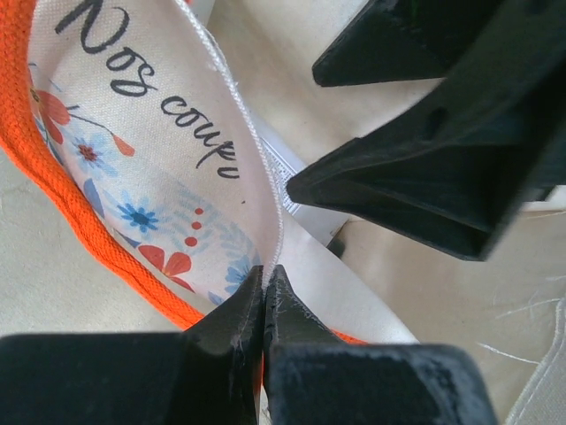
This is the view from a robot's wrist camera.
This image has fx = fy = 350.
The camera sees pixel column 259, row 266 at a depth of 14.0 centimeters.
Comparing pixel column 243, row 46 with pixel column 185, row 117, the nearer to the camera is pixel column 185, row 117.
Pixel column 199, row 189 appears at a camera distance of 14.2 centimeters.
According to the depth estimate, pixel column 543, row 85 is 6.9 centimeters from the camera.
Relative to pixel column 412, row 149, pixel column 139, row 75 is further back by 3.0 centimeters.
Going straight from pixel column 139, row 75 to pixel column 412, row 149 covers 9.4 centimeters.
